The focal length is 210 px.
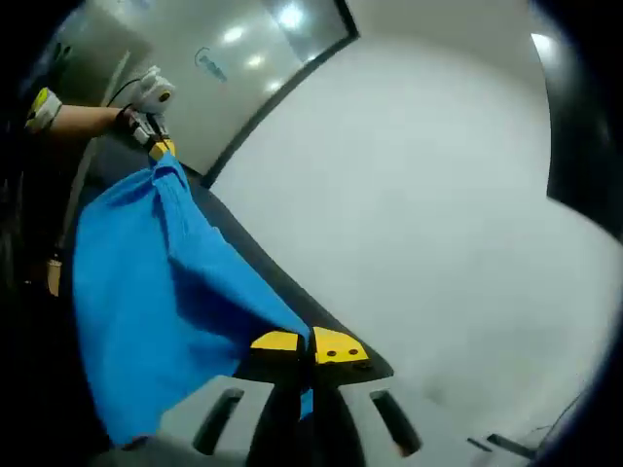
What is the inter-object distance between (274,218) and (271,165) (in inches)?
11.02

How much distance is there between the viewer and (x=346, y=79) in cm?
92.6

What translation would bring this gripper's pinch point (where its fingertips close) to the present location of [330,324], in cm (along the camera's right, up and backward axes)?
(5.2, -23.0, -46.7)

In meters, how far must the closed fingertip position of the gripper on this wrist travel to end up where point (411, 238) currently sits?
0.614

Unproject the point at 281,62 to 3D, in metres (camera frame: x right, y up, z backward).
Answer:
(-0.169, 1.021, -0.915)

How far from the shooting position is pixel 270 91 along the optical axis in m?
1.024

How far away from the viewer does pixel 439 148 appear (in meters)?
0.657

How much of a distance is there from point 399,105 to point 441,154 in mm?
325

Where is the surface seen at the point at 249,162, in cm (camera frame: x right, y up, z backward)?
(-32.2, 37.3, -102.4)

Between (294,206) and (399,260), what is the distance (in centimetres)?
46.6

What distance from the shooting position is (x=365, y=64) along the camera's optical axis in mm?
905

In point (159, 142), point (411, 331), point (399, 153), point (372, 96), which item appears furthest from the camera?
point (372, 96)

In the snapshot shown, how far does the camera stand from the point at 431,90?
2.339ft

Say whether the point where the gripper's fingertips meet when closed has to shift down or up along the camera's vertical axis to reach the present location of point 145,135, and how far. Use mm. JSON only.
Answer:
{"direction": "up", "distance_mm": 219}

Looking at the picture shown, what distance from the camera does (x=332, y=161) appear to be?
83.2 cm

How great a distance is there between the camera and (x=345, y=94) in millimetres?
898

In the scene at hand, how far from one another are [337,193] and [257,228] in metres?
0.385

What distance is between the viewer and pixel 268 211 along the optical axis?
35.47 inches

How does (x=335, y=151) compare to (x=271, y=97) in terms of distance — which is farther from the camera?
(x=271, y=97)

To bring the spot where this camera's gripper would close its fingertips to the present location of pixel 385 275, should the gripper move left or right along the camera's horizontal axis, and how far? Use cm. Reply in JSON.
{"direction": "right", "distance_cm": 24.4}

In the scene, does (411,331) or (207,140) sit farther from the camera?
(207,140)

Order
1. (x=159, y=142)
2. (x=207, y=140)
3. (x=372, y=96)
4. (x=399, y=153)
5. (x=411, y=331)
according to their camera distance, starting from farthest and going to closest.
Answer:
1. (x=207, y=140)
2. (x=372, y=96)
3. (x=399, y=153)
4. (x=411, y=331)
5. (x=159, y=142)

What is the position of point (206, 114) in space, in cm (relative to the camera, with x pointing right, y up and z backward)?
(-54.7, 63.0, -86.2)

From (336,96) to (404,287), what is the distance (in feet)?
3.180

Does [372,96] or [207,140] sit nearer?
[372,96]

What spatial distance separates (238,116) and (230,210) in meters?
0.563

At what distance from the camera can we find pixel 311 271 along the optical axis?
2.491 feet
